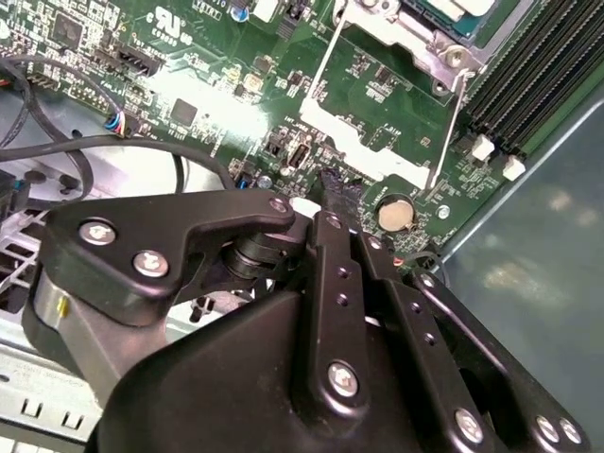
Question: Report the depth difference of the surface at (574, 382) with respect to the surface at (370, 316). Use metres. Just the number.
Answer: 0.026

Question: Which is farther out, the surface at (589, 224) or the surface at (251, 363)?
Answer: surface at (589, 224)

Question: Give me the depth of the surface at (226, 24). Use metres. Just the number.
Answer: 0.162

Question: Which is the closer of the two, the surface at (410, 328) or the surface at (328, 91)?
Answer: surface at (410, 328)

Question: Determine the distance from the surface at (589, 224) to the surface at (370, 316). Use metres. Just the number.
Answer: 0.112

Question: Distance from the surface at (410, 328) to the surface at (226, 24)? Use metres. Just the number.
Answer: 0.148

